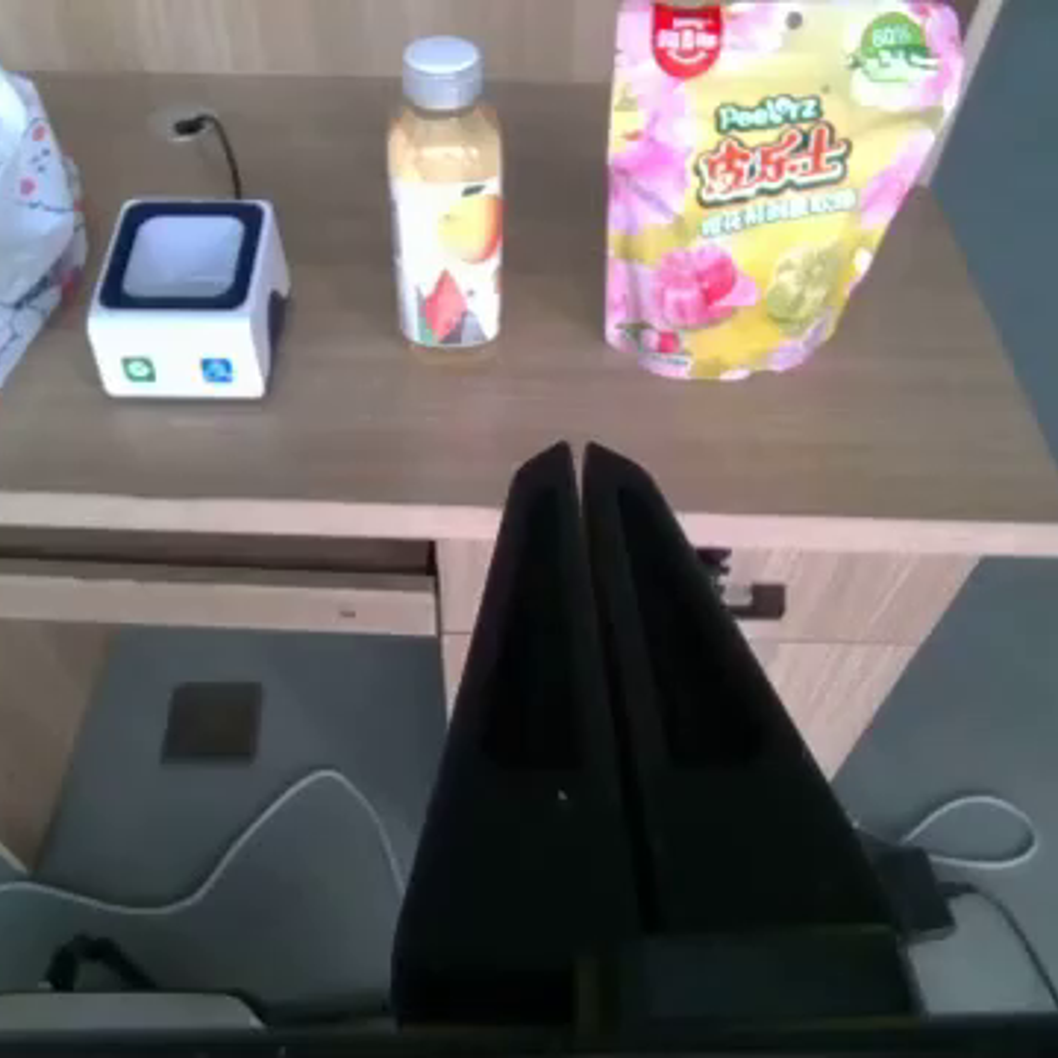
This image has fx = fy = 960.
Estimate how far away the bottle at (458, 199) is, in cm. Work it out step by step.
Actual size ≈ 5.7 cm
Edge pixels: (395, 199), (501, 199)
Size in pixels = 501 − 395 = 106 px
Distance from the camera = focal length × actual size ÷ size in pixels = 960 × 5.7 ÷ 106 = 51.6 cm
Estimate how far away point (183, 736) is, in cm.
114.3
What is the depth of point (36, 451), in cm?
55.0
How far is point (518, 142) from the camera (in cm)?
73.7
